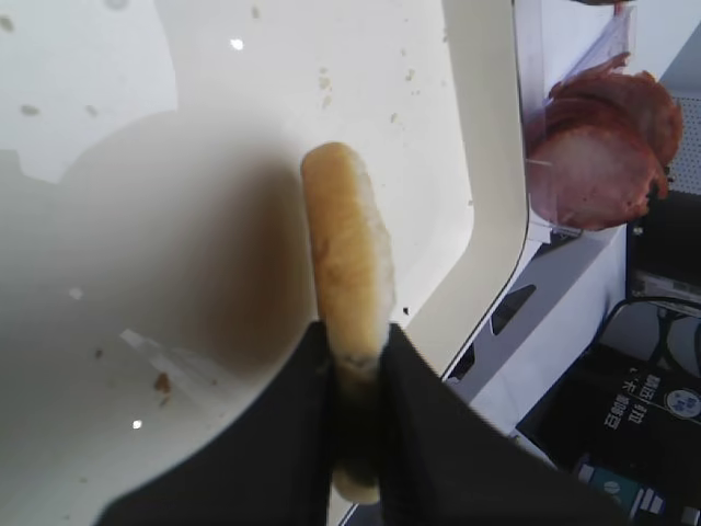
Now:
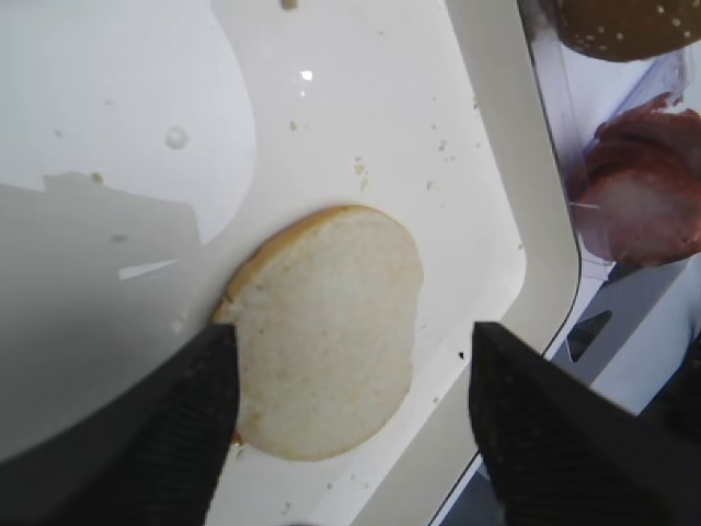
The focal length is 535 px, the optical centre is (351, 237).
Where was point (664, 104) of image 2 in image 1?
[623, 64]
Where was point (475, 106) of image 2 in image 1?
[444, 39]
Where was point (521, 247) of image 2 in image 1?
[471, 203]
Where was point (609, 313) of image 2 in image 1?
[533, 288]
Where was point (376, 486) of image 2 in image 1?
hidden
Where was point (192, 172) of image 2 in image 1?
[128, 42]
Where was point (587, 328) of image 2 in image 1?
[511, 302]
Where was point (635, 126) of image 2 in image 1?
[591, 86]
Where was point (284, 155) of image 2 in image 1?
[241, 45]
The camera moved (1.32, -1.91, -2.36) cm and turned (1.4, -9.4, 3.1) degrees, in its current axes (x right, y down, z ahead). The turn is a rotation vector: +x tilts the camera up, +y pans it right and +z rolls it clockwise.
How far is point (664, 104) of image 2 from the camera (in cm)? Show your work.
Match in image 1: (623, 64)
Lens distortion: small
Without the rotation = (623, 64) rotated by (-1.4, 9.4, -3.1) degrees = (731, 43)
Shift in x = 731 - 664 = 67 px
Pixels from centre = 731 - 351 = 380 px
Depth = (focal length * move right - pixels from centre * move ahead) / shift = (535 * 1.32 - 380 * (-2.36)) / 67 = (706.2 - (-896.8)) / 67 = 1603 / 67 = 23.9 cm
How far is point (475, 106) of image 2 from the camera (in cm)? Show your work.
Match in image 1: (444, 39)
Lens distortion: small
Without the rotation = (444, 39) rotated by (-1.4, 9.4, -3.1) degrees = (526, 39)
Shift in y = 39 - 106 = -67 px
Pixels from centre = 39 - 237 = -198 px
Depth = (focal length * move down - pixels from centre * move ahead) / shift = (535 * (-1.91) - (-198) * (-2.36)) / (-67) = (-1021.85 - 467.28) / (-67) = -1489.13 / (-67) = 22.2 cm
